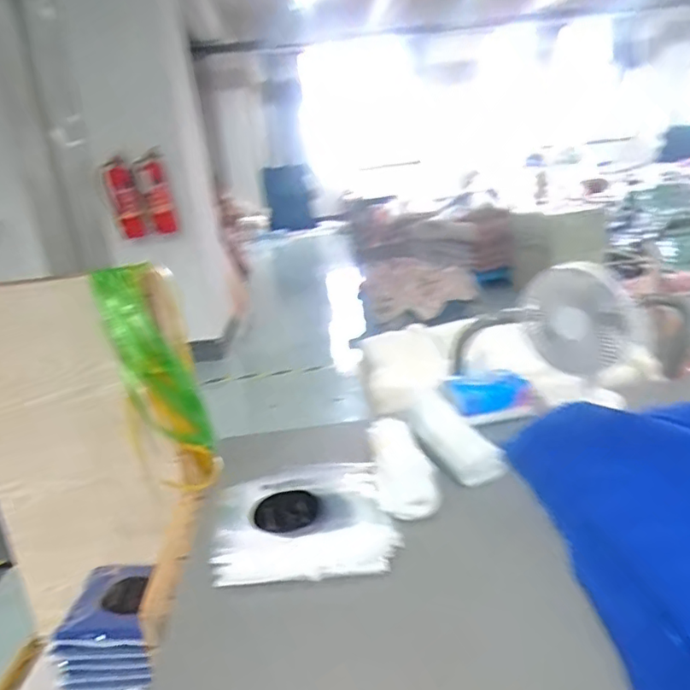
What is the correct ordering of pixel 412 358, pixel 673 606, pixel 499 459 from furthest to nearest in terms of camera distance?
pixel 412 358
pixel 499 459
pixel 673 606

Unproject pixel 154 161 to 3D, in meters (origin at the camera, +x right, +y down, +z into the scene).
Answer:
(-0.895, -0.859, 2.684)

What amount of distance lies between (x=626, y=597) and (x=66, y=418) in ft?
2.570

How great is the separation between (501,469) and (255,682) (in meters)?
0.430

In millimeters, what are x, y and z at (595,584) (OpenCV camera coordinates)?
(264, 252, 602)

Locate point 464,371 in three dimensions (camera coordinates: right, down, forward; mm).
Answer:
(218, 48, 1046)

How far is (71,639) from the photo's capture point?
0.784 metres

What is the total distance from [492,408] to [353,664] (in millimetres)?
480

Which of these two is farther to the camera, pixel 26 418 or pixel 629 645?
pixel 26 418

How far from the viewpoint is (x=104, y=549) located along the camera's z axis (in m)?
0.942

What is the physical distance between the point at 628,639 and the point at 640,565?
0.248 ft

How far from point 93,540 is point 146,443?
20.3 cm

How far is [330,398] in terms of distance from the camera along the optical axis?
2.941 m

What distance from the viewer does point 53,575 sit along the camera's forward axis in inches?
37.33

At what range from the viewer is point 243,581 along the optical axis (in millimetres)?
675

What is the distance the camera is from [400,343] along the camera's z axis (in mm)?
1517

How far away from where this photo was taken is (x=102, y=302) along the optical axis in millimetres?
834

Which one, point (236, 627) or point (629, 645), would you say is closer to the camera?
point (629, 645)

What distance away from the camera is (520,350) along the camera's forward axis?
1120 mm

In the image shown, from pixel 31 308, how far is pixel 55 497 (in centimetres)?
31.7

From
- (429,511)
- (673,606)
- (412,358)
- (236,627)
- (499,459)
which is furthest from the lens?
(412,358)

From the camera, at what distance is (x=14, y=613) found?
1733 mm
